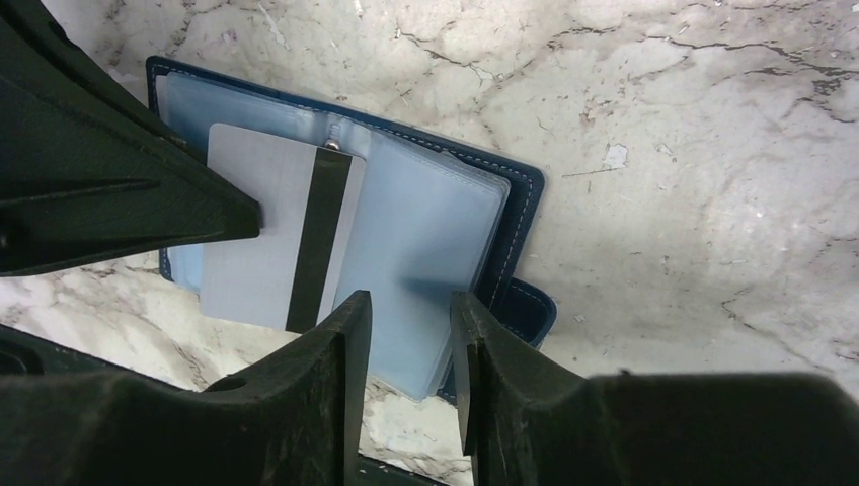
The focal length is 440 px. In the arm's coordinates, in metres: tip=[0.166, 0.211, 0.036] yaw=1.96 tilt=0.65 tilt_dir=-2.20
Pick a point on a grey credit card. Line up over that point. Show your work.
Grey credit card: at (269, 272)
Going straight down, the gripper lands at: (427, 284)
Error right in the image: about -0.064 m
Error up in the image: about -0.001 m
Image right, in the arm's axes = (cos(yaw), sin(yaw)) = (cos(1.96), sin(1.96)) = (-0.379, 0.925)
Image up, in the arm's axes = (-sin(yaw), cos(yaw)) = (-0.925, -0.379)
Move = error right * image right + error up * image up = -0.064 * (-0.379, 0.925) + (-0.001) * (-0.925, -0.379) = (0.025, -0.059) m
New position = tip + move = (0.166, 0.211) + (0.025, -0.059) = (0.191, 0.152) m
Length of the move = sqrt(0.025^2 + (-0.059)^2) = 0.064 m
Already lined up (within 0.02 m)? 0.064 >= 0.02, so no
